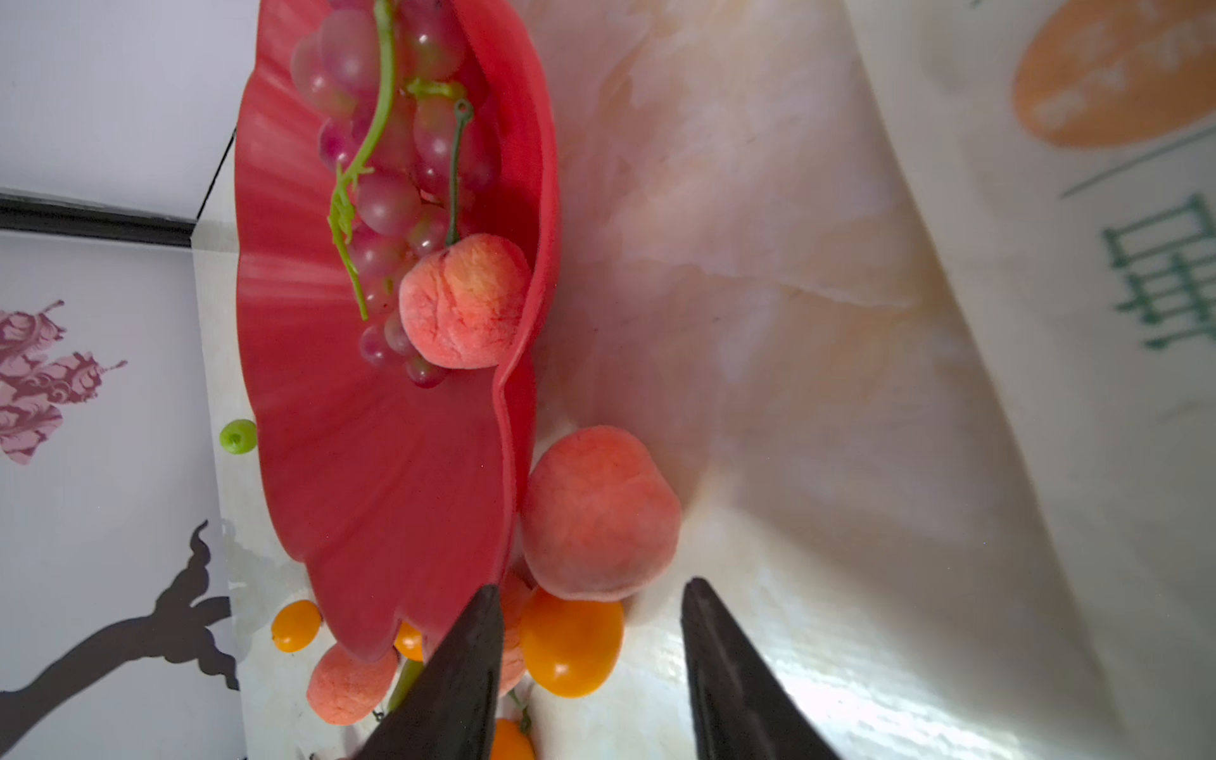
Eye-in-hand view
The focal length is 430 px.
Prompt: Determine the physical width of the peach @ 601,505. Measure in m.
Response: 0.039 m

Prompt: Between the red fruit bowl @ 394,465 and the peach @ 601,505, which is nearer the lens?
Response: the peach

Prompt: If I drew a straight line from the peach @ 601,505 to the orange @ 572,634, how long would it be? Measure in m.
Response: 0.045 m

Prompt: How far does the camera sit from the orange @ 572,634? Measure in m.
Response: 0.119 m

